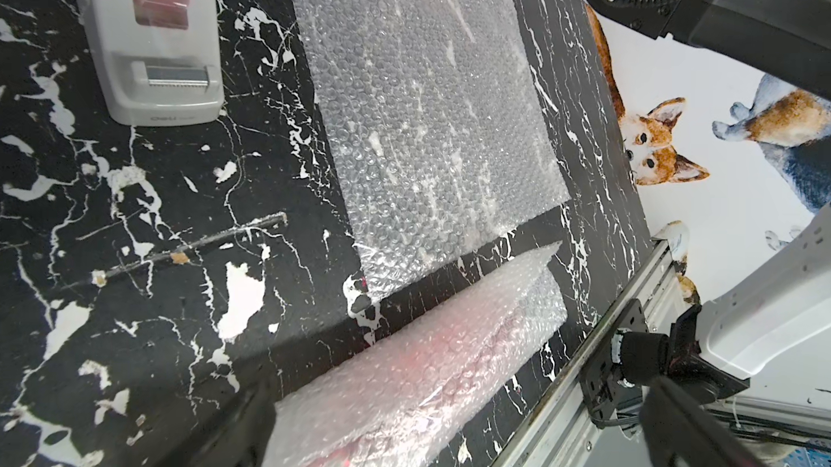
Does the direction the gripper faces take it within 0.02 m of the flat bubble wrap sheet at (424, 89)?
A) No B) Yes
A
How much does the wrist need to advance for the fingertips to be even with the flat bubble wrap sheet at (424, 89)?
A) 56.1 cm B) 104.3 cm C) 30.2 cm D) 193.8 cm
C
